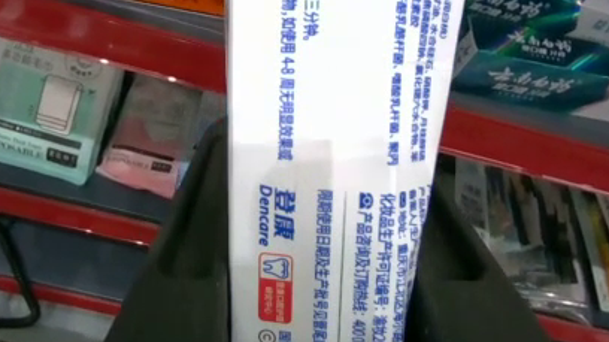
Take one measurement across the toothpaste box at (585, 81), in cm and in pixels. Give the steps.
True size ≈ 6.1 cm
Opposite edges: (579, 116), (593, 43)
Apparent size = √((593 − 579)² + (116 − 43)²) = 74 px
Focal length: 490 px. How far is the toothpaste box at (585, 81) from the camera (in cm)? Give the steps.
Depth = focal length × true size ÷ apparent size = 490 × 6.1 ÷ 74 = 40.4 cm
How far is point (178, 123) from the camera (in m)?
0.766
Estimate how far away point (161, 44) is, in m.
0.362
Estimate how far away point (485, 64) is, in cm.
36.5
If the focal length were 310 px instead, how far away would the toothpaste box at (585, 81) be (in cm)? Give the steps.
Depth = focal length × true size ÷ apparent size = 310 × 6.1 ÷ 74 = 25.6 cm
